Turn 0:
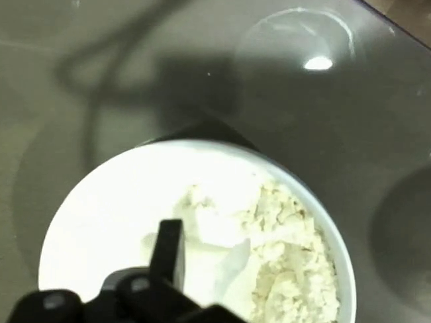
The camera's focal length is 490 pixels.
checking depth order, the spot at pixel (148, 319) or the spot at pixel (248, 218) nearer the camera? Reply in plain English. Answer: The spot at pixel (148, 319) is closer to the camera.
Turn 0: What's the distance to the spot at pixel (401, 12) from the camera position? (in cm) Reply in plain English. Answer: Maybe 116.9 cm.
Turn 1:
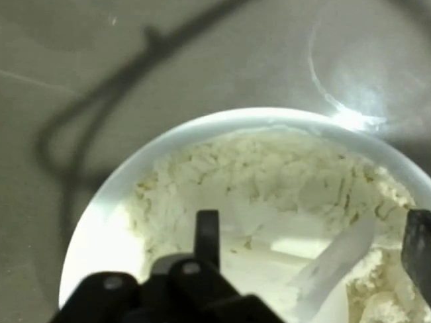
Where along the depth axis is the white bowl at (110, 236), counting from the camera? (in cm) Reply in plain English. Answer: It's about 18.9 cm away.
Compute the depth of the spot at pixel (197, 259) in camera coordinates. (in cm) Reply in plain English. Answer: About 12.4 cm.
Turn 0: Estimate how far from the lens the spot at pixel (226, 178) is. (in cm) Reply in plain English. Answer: 24.2 cm.
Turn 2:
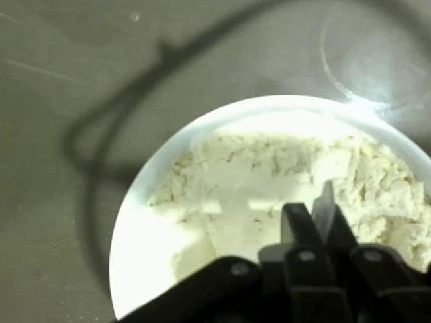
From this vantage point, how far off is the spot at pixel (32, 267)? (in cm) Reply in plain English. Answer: 31.7 cm, roughly.
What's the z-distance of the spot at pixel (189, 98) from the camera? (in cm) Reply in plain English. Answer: About 29.4 cm.
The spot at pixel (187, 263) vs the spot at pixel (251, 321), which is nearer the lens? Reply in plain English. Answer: The spot at pixel (251, 321) is nearer the lens.
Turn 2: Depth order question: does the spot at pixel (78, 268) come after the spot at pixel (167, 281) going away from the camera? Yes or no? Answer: Yes.
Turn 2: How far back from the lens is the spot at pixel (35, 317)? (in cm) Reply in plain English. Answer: It's roughly 31.7 cm from the lens.
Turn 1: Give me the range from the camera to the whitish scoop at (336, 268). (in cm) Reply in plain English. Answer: 18.4 cm, roughly.
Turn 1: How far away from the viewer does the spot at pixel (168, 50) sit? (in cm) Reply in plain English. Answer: 26.1 cm.
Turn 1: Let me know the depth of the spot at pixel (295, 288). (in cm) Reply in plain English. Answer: It's about 18.4 cm away.
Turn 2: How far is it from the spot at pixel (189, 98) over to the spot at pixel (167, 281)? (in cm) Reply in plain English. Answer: Roughly 12.0 cm.
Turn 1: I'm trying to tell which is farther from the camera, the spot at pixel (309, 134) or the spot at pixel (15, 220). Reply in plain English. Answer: The spot at pixel (15, 220), by depth.
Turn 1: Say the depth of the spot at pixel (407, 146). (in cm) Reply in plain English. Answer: 23.8 cm, roughly.
